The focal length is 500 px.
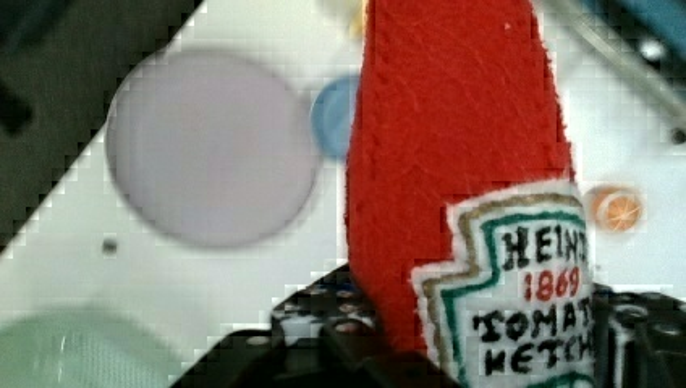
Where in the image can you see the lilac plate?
[212,147]

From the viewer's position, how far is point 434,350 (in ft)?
0.50

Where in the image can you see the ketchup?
[452,152]
